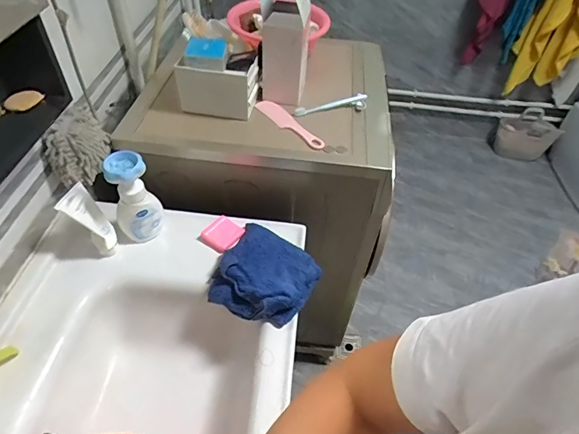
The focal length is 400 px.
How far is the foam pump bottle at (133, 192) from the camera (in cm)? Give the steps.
Endpoints: (113, 151), (149, 240)
Physical size ≈ 19.0 cm
Size in the image = √((149 - 113)² + (240 - 151)²) = 96 px
Distance from the camera = focal length × physical size / size in the image = 400 × 19.0 / 96 = 79.2 cm
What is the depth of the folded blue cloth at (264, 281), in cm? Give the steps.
Endpoints: (221, 255), (306, 302)
Physical size ≈ 18.9 cm
Size in the image = √((306 - 221)² + (302 - 255)²) = 97 px
Distance from the camera = focal length × physical size / size in the image = 400 × 18.9 / 97 = 77.9 cm
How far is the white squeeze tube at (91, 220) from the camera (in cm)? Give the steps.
Endpoints: (61, 198), (115, 251)
Physical size ≈ 14.6 cm
Size in the image = √((115 - 61)² + (251 - 198)²) = 76 px
Distance from the camera = focal length × physical size / size in the image = 400 × 14.6 / 76 = 76.8 cm
